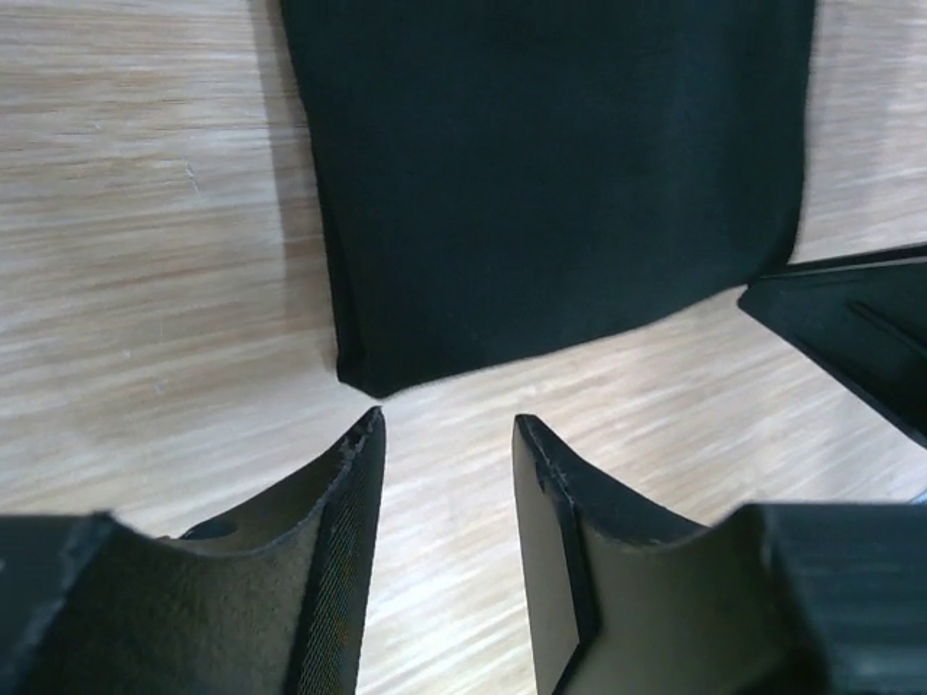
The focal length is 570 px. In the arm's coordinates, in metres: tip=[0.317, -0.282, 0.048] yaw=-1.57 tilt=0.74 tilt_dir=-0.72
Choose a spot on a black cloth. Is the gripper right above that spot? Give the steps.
Black cloth: at (548, 174)
Spot straight below the gripper: (405, 384)
Gap right in the image ≈ 0.048 m
Gap up in the image ≈ 0.060 m
Image right, in the arm's axes = (cos(yaw), sin(yaw)) = (cos(-1.57), sin(-1.57)) = (0.001, -1.000)
Image up, in the arm's axes = (-sin(yaw), cos(yaw)) = (1.000, 0.001)
Move = gap right × image right + gap up × image up = 0.048 × (0.001, -1.000) + 0.060 × (1.000, 0.001) = (0.060, -0.048) m
Goal = tip + move = (0.317, -0.282) + (0.060, -0.048) = (0.377, -0.330) m
Length of the move = √(0.060² + (-0.048)²) = 0.077 m
Lined up (within 0.02 m)? 0.077 ≥ 0.02, so no
